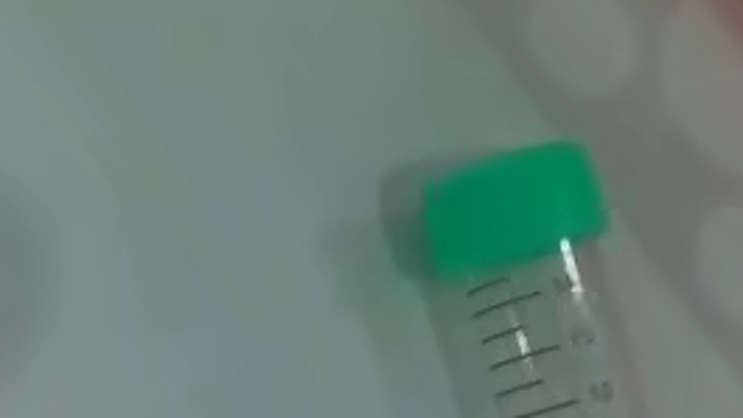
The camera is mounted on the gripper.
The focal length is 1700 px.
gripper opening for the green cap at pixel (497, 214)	0.5 inches.
